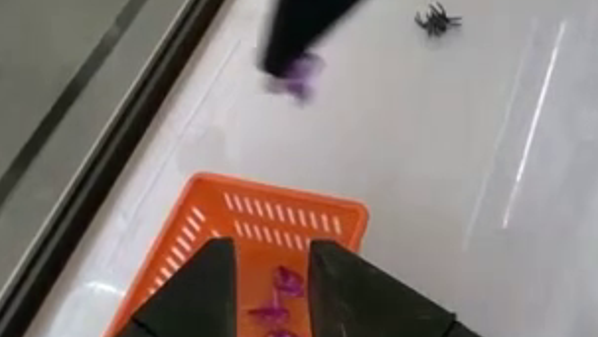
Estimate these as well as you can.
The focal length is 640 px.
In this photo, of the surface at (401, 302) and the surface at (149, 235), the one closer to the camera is the surface at (401, 302).
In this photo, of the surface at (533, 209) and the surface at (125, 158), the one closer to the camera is the surface at (533, 209).
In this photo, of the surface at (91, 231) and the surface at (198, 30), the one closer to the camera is the surface at (91, 231).
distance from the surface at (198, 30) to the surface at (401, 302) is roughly 49.9 centimeters
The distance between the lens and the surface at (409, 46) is 48.1 centimeters.
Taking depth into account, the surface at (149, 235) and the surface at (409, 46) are 23.4 centimeters apart.
